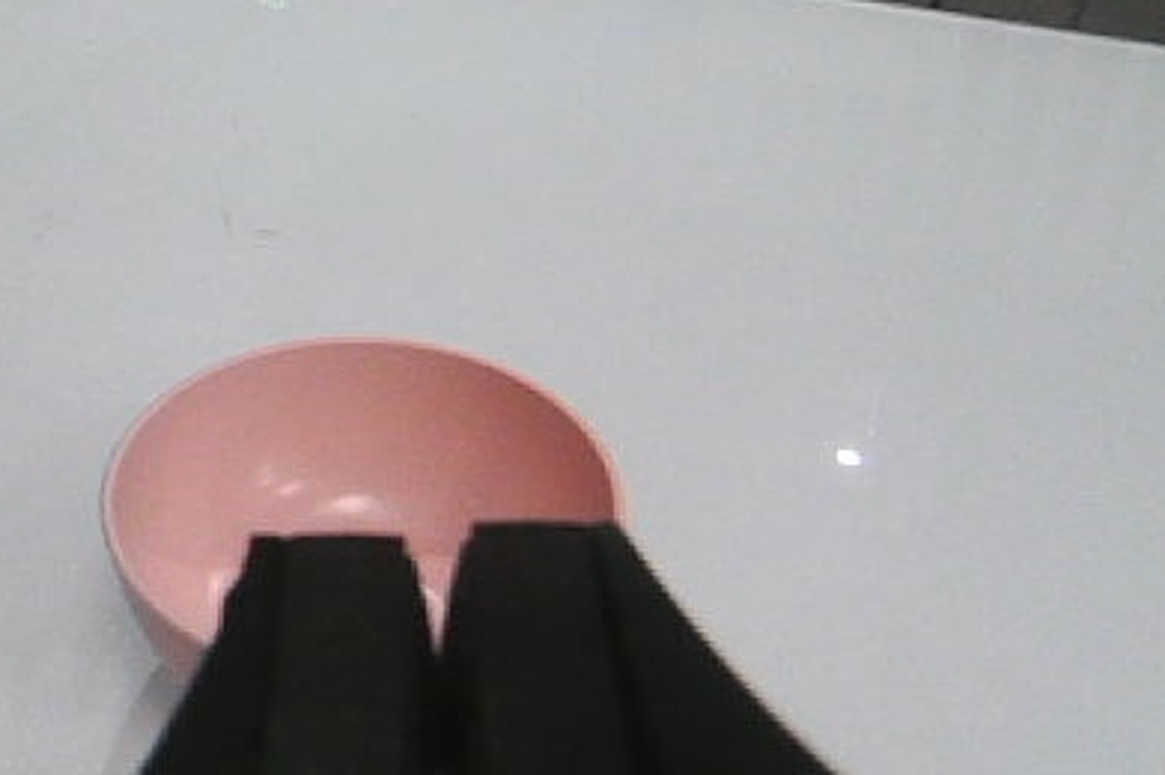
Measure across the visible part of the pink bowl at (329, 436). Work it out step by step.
Actual size ≈ 13.5 cm
Edges: (105, 528), (599, 444)
Size in the image = √((599 − 105)² + (528 − 444)²) = 501 px
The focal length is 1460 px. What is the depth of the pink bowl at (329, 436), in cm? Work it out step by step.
Depth = focal length × actual size / size in the image = 1460 × 13.5 / 501 = 39.3 cm
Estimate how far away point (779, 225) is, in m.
0.635
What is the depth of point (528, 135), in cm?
69.8
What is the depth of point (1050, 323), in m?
0.577
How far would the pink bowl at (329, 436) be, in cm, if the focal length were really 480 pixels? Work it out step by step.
Depth = focal length × actual size / size in the image = 480 × 13.5 / 501 = 12.9 cm
